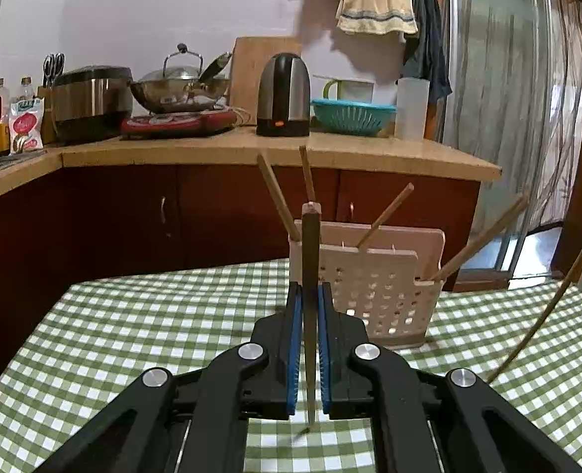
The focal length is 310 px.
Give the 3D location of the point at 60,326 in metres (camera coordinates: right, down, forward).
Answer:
(-0.343, 0.138, 0.345)

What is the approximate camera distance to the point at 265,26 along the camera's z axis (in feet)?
3.186

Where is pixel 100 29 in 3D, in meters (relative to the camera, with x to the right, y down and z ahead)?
(-0.880, -0.897, 0.936)

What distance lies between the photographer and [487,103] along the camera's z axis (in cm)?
128.1

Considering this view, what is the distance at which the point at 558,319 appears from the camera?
0.371 metres

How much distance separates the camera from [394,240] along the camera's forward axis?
0.361 meters

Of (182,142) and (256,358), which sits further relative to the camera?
(182,142)

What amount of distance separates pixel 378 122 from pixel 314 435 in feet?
2.826

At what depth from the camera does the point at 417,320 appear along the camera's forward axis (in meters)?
0.344

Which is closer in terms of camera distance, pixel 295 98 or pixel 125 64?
pixel 295 98

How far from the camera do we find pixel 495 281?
1539 mm

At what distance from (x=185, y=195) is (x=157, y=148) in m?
0.126

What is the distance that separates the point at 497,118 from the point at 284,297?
1590 mm

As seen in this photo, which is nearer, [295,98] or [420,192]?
[420,192]

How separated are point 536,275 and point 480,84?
136.1 centimetres

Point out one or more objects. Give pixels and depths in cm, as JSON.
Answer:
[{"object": "pale perforated utensil basket", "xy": [375, 294], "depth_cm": 32.5}, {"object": "dark chopstick", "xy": [309, 273], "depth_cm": 11.2}]

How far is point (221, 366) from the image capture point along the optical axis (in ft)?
0.235

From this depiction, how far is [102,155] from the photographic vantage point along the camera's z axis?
2.043 ft
